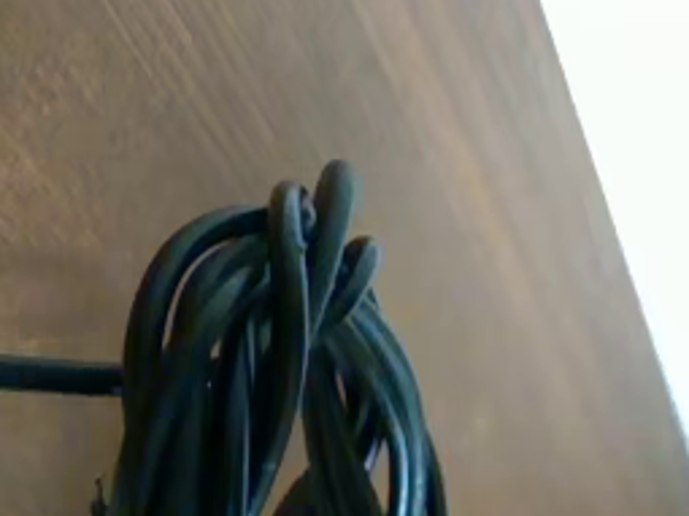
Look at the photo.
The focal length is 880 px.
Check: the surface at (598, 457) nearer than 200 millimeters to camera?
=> No
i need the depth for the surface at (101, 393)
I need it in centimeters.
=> Around 25.3 centimeters
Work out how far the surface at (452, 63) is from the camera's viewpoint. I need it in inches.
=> Around 16.6 inches
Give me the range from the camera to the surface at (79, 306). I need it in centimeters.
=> Around 24.7 centimeters
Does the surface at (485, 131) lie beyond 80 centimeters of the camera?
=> No
